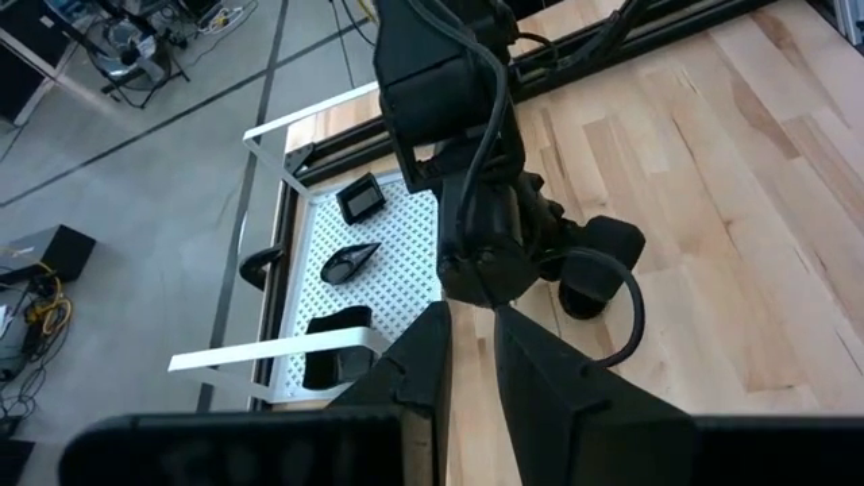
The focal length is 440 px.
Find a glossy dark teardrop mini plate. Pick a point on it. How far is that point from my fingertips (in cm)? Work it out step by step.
Where the fingertips would meet: pixel (476, 323), depth ≈ 11.0 cm
Glossy dark teardrop mini plate: pixel (353, 255), depth ≈ 56.8 cm
Forward = object depth - fingertip depth = 56.8 - 11.0 = 45.8 cm
Right of the fingertips ≈ -11.7 cm
Down from the fingertips ≈ -0.7 cm
Total distance = √(forward² + right² + down²) = √(45.8² + (-11.7)² + (-0.7)²) = 47.3 cm
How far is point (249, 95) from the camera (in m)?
2.926
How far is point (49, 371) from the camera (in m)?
2.333
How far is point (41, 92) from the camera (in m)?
4.451
